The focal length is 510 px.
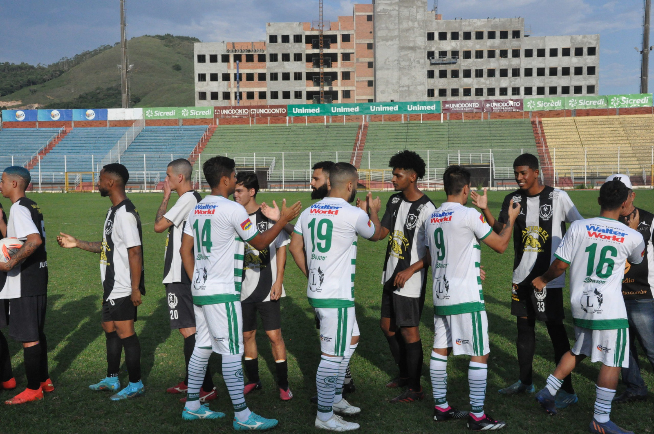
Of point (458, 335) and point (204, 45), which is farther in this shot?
point (204, 45)

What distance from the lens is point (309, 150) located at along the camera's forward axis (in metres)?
46.0

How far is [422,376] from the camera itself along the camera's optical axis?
5.37m

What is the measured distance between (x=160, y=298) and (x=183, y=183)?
4.11 m

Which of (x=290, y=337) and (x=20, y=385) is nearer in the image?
(x=20, y=385)

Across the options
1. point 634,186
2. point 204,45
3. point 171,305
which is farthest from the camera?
point 204,45

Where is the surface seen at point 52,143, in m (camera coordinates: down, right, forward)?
(-7.11, -26.69, 49.59)

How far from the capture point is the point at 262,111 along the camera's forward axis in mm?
51969

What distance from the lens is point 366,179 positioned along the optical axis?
39.7m

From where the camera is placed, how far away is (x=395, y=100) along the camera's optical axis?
7012 centimetres

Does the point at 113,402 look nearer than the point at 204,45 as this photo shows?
Yes

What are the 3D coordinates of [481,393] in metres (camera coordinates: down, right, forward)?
(1.42, 1.24, 4.11)

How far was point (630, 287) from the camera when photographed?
4719mm

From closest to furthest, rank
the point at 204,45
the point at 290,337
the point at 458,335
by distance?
the point at 458,335 → the point at 290,337 → the point at 204,45

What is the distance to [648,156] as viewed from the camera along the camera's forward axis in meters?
39.7

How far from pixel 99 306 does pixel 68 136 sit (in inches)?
1922

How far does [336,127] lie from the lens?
50.5 m

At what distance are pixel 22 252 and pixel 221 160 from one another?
2.03 m

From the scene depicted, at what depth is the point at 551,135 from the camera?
44.9 m

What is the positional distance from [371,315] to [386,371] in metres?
2.01

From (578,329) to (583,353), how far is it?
19 centimetres

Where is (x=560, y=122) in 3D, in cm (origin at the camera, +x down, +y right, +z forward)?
(-868, 2147, 4688)

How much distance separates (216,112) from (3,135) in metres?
21.3
